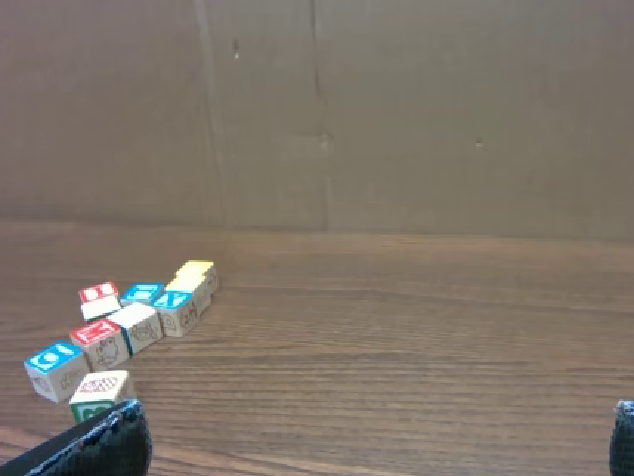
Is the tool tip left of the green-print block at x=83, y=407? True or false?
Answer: false
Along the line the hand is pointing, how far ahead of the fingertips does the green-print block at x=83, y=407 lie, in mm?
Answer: 179 mm in the pointing direction.
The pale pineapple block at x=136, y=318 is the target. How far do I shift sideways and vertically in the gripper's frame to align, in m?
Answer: It's 0.211 m left and 0.154 m down in the gripper's frame.
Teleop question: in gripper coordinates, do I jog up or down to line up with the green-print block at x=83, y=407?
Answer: For pointing at the green-print block at x=83, y=407, the required vertical shift in the end effector's frame is down.
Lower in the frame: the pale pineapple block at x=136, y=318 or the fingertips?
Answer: The fingertips are lower in the frame.
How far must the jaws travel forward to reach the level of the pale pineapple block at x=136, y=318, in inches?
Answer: Estimated 11.1 in.
